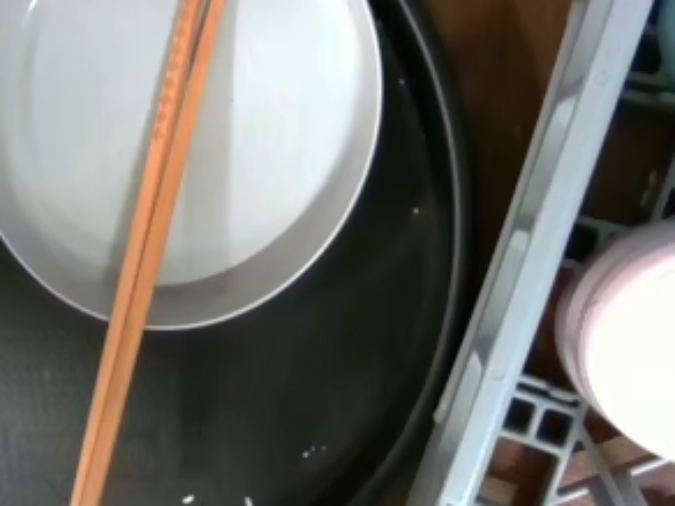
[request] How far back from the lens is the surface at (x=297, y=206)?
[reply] 31.4 cm
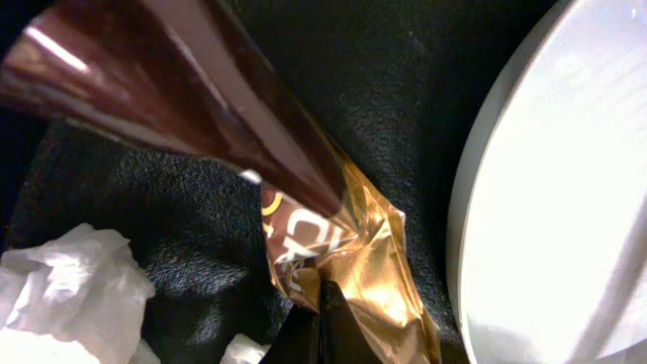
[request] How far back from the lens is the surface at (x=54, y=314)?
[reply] 6.2 cm
